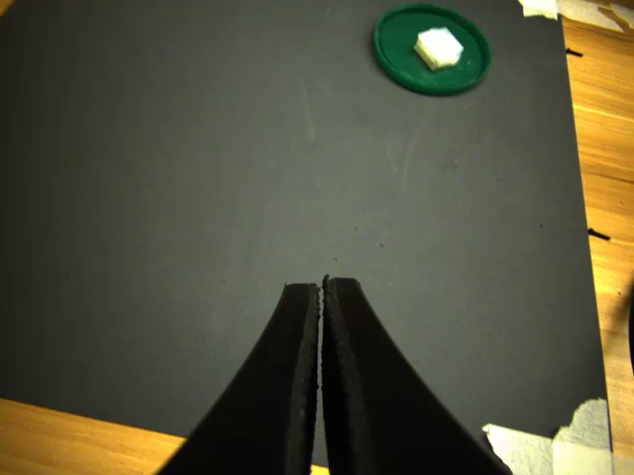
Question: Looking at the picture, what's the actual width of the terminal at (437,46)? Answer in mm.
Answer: About 29 mm

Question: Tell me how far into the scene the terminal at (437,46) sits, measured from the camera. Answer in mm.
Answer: About 426 mm

